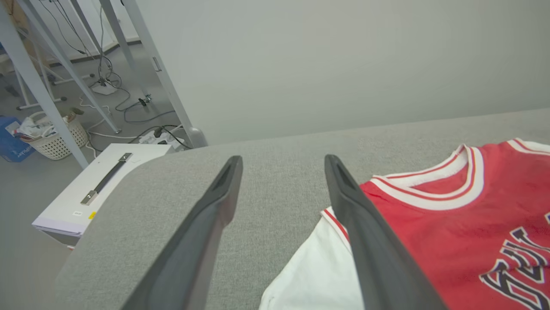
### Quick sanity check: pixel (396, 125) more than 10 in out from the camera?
Yes

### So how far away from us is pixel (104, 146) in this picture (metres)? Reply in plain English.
Pixel (104, 146) has a depth from the camera of 1.058 m.

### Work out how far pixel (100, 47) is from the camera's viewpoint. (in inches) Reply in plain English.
The range from the camera to pixel (100, 47) is 71.3 in.

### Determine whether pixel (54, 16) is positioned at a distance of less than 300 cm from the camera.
Yes

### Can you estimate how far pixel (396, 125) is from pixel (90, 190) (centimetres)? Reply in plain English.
The segment joining pixel (90, 190) and pixel (396, 125) has a length of 80.7 cm.

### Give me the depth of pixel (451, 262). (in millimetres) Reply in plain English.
Pixel (451, 262) sits 188 mm from the camera.

